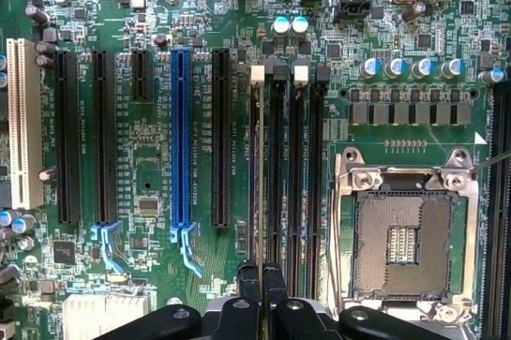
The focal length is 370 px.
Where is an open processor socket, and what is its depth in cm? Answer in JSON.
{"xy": [405, 236], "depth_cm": 19.3}
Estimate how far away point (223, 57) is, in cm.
18.4
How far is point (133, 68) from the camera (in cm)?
18.5
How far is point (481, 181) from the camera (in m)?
0.189
